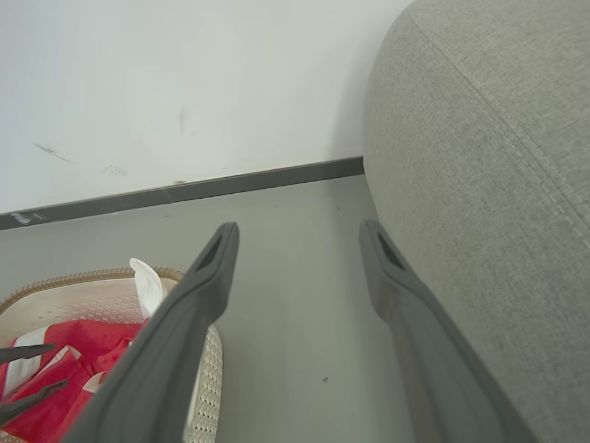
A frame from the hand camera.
1. What is the direct line distance between the pale wall at (135, 92) and the dark skirting strip at (196, 192)? Report lengths in inches. Digits only.
8.9
2. distance from camera to the pale wall at (135, 92)? Report lengths in inches. Digits only.
17.5
3. Kindly provide the distance between the point at (50, 75) and the point at (152, 343). Report lengths in inches. Digits only.
21.0
4. What is the distance between the camera and the dark skirting strip at (196, 192)? Report lengths in inches. Digits only.
24.6
